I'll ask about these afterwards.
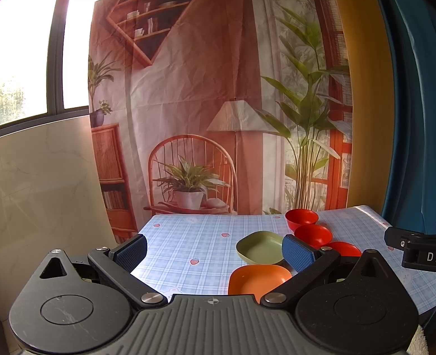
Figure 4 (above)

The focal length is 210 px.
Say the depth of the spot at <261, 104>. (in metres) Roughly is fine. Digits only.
0.79
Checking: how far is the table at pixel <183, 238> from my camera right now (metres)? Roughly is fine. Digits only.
0.68
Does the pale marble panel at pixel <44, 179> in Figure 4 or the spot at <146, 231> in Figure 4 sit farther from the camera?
pale marble panel at pixel <44, 179> in Figure 4
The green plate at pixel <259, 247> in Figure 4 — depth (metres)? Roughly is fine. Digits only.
0.60
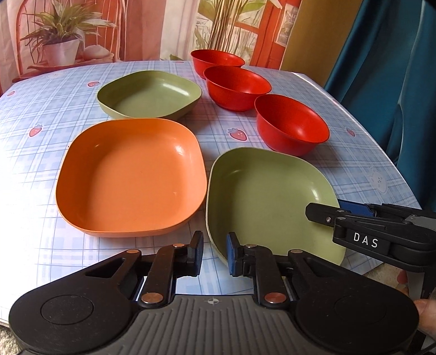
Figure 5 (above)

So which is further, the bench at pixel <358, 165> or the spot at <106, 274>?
bench at pixel <358, 165>
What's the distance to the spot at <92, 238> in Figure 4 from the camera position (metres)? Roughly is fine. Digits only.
1.14
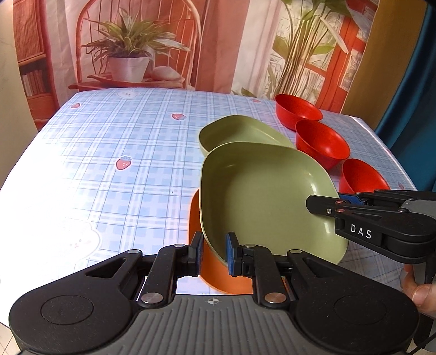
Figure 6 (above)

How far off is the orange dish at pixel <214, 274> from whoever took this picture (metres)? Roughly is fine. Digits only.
0.20
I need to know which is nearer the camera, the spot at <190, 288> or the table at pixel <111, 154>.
spot at <190, 288>
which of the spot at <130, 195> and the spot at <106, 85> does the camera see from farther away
spot at <106, 85>
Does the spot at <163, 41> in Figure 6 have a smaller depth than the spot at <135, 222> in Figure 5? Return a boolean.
False
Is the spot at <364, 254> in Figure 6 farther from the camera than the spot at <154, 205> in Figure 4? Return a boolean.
False
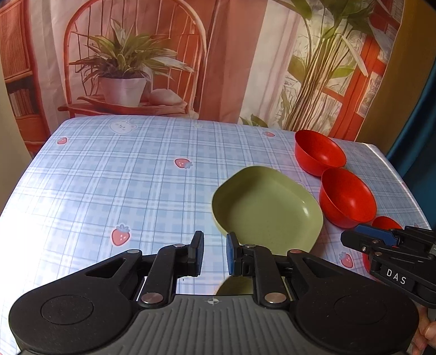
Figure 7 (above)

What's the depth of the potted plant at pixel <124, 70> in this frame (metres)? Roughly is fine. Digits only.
0.46
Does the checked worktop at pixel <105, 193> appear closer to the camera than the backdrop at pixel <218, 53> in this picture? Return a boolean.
True
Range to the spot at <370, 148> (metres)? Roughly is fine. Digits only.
0.56
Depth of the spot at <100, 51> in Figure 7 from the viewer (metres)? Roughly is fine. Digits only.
0.41
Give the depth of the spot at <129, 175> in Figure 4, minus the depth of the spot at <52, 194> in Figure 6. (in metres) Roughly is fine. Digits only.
0.76
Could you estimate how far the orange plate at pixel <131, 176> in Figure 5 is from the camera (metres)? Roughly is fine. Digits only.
0.22
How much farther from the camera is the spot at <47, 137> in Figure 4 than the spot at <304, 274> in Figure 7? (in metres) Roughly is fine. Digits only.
0.79
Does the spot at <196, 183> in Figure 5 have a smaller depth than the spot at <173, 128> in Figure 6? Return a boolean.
True
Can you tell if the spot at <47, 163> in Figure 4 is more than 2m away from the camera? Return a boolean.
False
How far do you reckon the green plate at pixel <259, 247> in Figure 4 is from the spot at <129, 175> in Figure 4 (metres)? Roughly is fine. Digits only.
0.74
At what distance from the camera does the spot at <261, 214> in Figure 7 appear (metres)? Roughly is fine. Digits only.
0.30
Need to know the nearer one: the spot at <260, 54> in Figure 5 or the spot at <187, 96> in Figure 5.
spot at <187, 96> in Figure 5
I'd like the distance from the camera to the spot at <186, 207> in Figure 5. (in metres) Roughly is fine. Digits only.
0.20
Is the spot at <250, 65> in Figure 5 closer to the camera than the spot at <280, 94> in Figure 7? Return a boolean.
False
